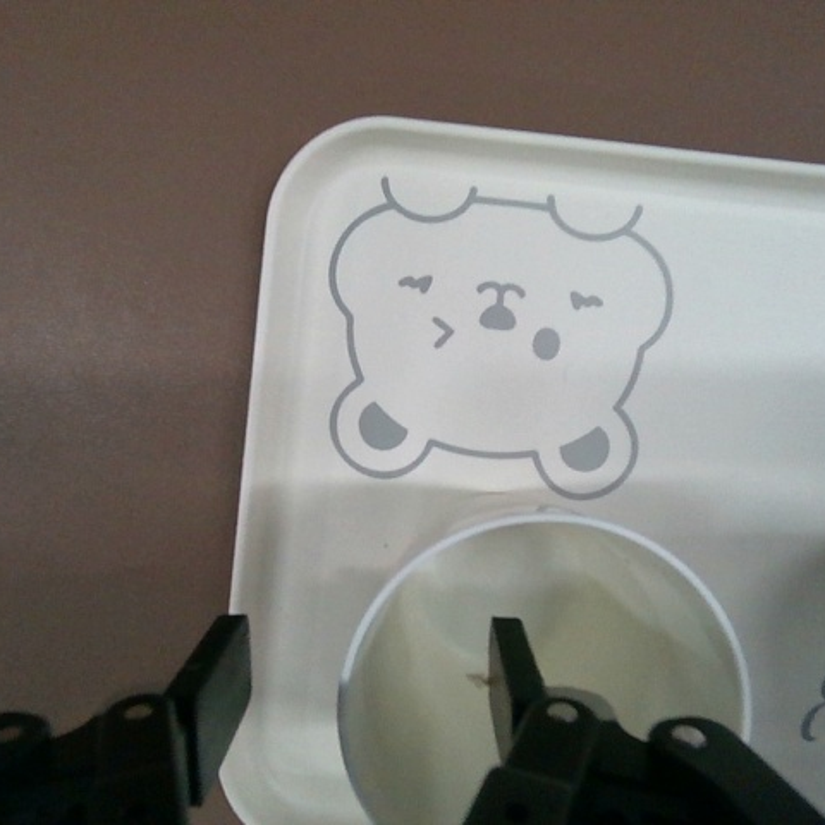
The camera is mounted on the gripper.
From the wrist camera's view, which side of the cup faces toward the gripper: right or left?
left
Would a gripper entering from the left border of the photo reach the cup sooner than one entering from the right border?
no
In a list sorted by decreasing x-coordinate, would an object exactly at the image centre come after or before the tray at (688, 348)?
after
